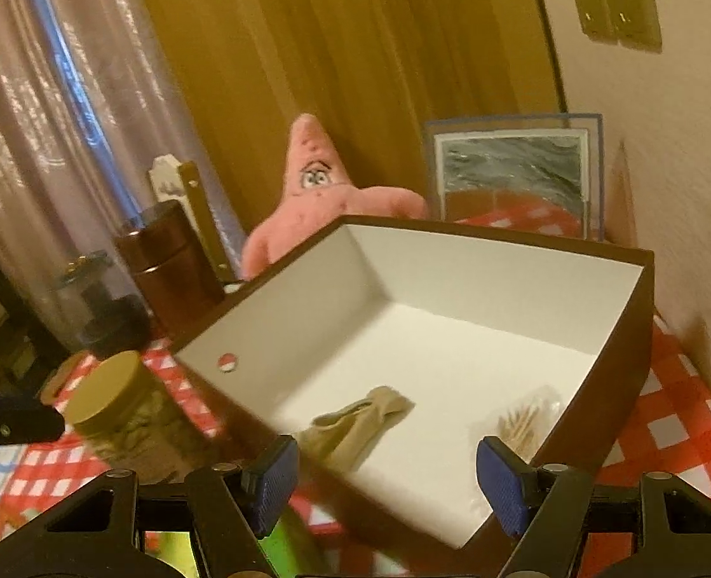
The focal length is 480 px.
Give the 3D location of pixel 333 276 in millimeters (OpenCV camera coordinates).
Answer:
(-24, -14, 533)

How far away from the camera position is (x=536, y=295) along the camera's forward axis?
389 mm

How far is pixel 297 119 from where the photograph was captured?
0.627 meters

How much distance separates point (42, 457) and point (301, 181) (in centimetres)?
53.7

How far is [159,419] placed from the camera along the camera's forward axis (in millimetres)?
375

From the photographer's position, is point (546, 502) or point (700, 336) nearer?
point (546, 502)

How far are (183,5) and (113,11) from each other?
3.565 ft

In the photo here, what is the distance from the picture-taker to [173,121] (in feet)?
4.770

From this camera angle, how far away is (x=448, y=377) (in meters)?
0.426

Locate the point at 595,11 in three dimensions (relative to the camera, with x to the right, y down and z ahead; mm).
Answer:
(217, -268, 350)

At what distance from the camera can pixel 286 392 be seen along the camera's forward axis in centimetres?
49.1

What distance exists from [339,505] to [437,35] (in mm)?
552

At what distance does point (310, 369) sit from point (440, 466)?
20.4cm

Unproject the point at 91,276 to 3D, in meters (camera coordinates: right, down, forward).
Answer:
(-0.399, -0.026, 0.639)

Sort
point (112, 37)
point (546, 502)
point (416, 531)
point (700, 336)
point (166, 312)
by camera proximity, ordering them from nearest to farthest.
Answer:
point (546, 502), point (416, 531), point (700, 336), point (166, 312), point (112, 37)

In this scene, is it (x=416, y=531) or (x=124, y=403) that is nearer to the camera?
(x=416, y=531)

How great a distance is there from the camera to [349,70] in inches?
23.08

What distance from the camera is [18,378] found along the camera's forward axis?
1.903 metres

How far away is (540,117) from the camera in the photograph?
442mm

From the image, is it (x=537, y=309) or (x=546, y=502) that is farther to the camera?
(x=537, y=309)

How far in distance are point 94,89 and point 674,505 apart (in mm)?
1850

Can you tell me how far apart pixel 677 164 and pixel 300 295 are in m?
0.387

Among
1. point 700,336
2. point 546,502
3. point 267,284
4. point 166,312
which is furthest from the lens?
point 166,312
